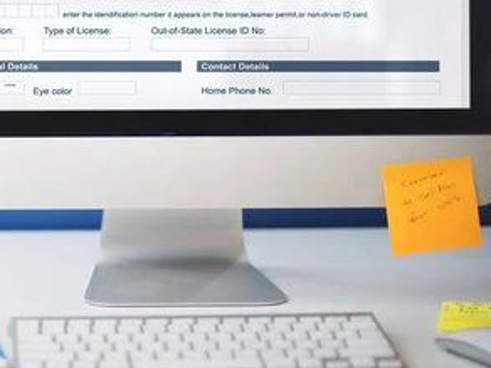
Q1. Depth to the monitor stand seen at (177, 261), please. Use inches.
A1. 62.2 in.

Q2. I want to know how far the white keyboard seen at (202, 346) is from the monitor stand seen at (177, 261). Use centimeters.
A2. 25.0 cm.

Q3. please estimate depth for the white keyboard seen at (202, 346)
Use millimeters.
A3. 1335 mm.

